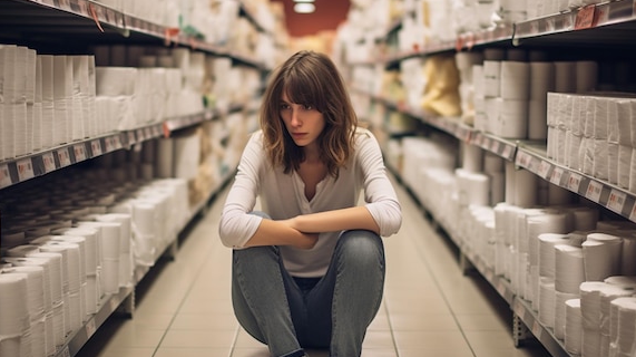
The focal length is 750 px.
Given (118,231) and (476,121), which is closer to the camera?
(118,231)

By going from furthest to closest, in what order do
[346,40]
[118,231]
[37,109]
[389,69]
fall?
[346,40] → [389,69] → [118,231] → [37,109]

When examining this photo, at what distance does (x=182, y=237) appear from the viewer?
4.94 meters

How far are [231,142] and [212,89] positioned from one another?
1587 mm

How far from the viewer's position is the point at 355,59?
38.5ft

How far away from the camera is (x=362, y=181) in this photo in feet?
8.91

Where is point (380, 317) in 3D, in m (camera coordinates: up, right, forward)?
(-0.61, 0.28, 3.34)

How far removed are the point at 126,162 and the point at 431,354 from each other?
2217mm

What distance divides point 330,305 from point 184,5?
2634 millimetres

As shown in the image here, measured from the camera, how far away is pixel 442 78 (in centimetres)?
490

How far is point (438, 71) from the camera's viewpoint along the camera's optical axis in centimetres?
497

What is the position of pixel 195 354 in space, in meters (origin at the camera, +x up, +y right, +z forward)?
(-0.67, -0.46, 2.85)

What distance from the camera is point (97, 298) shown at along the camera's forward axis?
2.68m

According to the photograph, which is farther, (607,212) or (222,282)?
(222,282)

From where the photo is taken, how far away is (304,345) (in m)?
2.78

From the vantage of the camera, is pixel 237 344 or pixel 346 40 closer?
pixel 237 344

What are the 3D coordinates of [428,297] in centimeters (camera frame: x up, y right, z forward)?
(-57, 53, 366)

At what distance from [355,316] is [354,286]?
0.10 metres

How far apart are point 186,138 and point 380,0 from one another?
4.88 metres

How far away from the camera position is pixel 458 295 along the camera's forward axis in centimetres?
368

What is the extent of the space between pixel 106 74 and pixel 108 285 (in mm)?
899

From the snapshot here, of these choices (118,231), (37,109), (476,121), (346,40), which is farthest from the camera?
(346,40)

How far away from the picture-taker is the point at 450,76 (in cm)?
488
